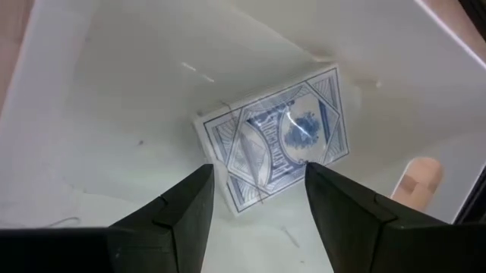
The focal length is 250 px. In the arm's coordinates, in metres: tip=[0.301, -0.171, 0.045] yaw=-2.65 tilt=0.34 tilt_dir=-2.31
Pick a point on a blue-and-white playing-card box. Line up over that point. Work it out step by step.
Blue-and-white playing-card box: at (277, 131)
Going straight down, the gripper lands at: (240, 153)
Offset right in the picture: about 0.025 m
Offset up in the picture: about 0.010 m
Picture right, in the arm's axes = (cos(yaw), sin(yaw)) = (cos(-2.65), sin(-2.65)) = (-0.882, -0.472)
Picture up, in the arm's axes = (-sin(yaw), cos(yaw)) = (0.472, -0.882)
Move = offset right * picture right + offset up * picture up = 0.025 * (-0.882, -0.472) + 0.010 * (0.472, -0.882) = (-0.017, -0.021) m
Target = tip + move = (0.301, -0.171) + (-0.017, -0.021) = (0.284, -0.192) m
Length of the move = sqrt((-0.017)^2 + (-0.021)^2) = 0.027 m
Lined up already (within 0.02 m)? 0.027 >= 0.02, so no
